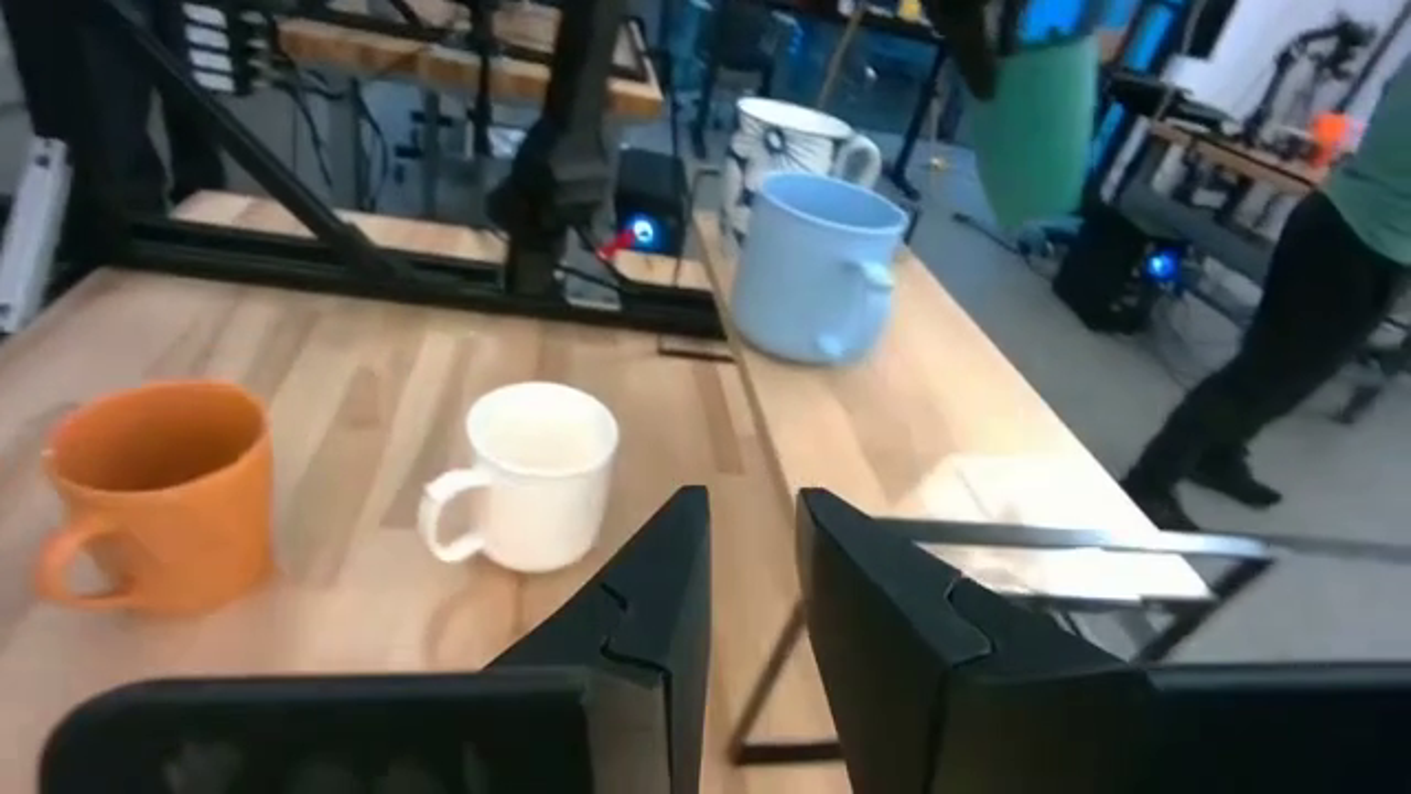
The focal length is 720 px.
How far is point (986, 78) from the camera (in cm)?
41.4
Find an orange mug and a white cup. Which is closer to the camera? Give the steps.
Orange mug: at (159, 455), depth: about 36.9 cm
White cup: at (541, 428), depth: about 45.6 cm
Depths: 36.9 < 45.6
Closer to the camera: orange mug
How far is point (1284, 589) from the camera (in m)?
1.970
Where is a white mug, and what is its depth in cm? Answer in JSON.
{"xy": [790, 140], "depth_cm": 45.6}
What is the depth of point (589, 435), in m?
0.446
